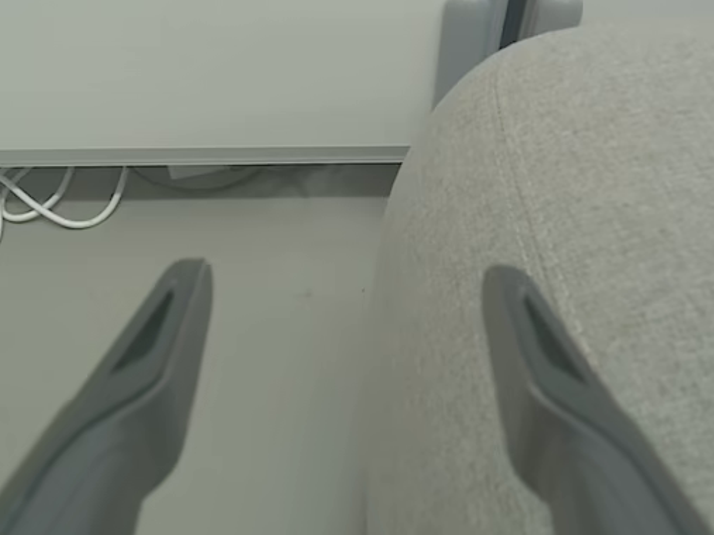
Q1. In this image, is the point at <164, 203> over 500 millimeters away from the camera? Answer yes or no.
A1. Yes.

Q2. From the point at <455, 166>, how far is the point at <428, 337>?
A2. Somewhere around 72 millimeters.

Q3. Which is more close to camera, the point at <361, 244> or the point at <464, 493>?
A3. It's the point at <464, 493>.

Q4. What is the distance between the camera and the point at <149, 354>?
A4. Estimated at 87 millimeters.

Q5. What's the camera depth reading for the point at <428, 337>?
A5. The camera is 241 millimeters from the point at <428, 337>.

Q6. what is distance of the point at <307, 199> to the camera
A6. The depth is 756 millimeters.

Q7. How far away from the viewer does the point at <455, 166> sit?
A7. Depth: 271 millimeters.

